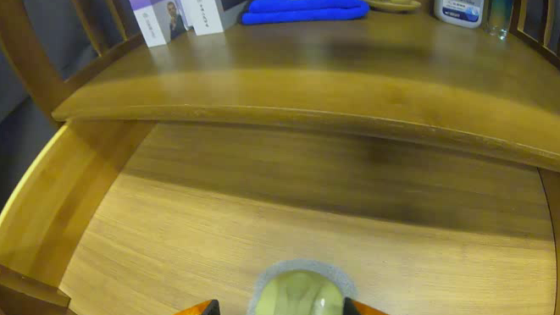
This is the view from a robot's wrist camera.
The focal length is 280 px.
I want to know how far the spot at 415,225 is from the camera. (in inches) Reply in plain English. Approximately 7.5 inches.
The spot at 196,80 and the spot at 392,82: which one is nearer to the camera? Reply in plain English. The spot at 392,82 sits closer.
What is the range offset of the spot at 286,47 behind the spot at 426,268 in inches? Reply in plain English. Around 1.7 inches, I think.
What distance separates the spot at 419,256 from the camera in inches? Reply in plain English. It's roughly 6.8 inches from the lens.
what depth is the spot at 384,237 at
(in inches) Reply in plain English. That's 7.4 inches.
